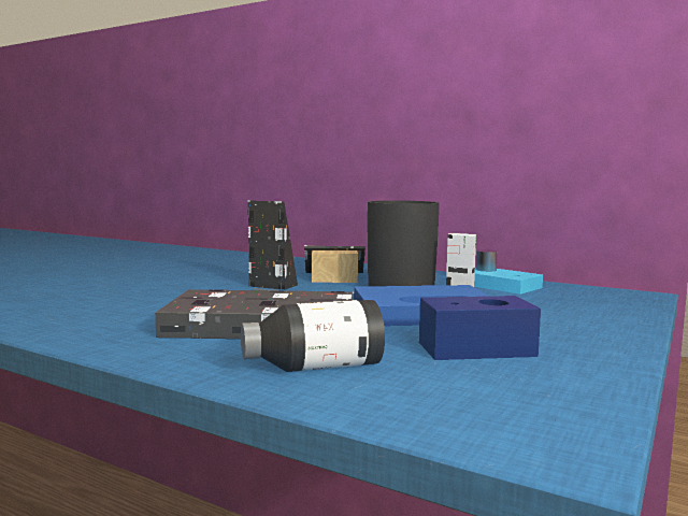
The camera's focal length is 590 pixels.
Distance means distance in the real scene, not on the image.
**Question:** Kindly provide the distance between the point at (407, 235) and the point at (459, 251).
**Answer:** 7.2 centimetres

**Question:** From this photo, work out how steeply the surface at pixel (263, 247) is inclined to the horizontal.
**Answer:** 90 degrees

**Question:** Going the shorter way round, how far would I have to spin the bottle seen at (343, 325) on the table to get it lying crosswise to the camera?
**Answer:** 17 degrees

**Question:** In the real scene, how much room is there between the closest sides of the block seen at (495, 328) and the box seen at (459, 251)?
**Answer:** 18.9 centimetres

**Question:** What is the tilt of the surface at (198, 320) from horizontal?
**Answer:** 90 degrees

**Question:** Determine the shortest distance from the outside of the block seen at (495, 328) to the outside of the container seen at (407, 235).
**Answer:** 21.8 centimetres

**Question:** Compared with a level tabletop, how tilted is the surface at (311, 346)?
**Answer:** 89 degrees

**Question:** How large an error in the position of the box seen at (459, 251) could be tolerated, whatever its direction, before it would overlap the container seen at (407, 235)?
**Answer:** 2.4 centimetres

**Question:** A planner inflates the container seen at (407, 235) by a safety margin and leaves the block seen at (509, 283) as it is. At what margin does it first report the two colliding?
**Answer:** 5.6 centimetres

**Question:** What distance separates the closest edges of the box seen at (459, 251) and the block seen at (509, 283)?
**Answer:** 7.5 centimetres

